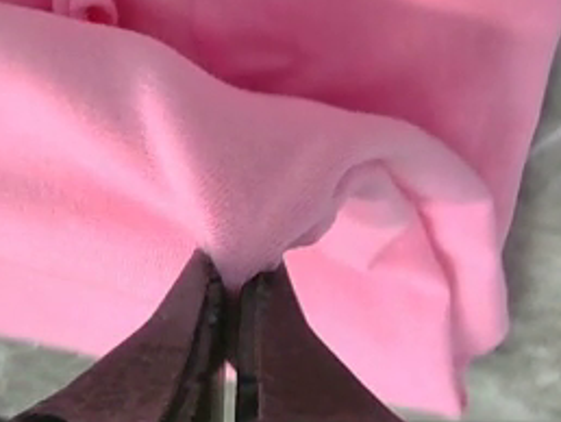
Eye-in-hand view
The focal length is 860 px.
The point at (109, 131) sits 16.5 cm from the camera.
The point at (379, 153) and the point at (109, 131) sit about 5.5 cm from each other.
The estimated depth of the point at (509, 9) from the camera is 18.0 cm.
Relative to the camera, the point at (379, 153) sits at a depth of 17.7 cm.
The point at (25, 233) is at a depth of 18.5 cm.
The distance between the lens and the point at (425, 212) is 20.5 cm.
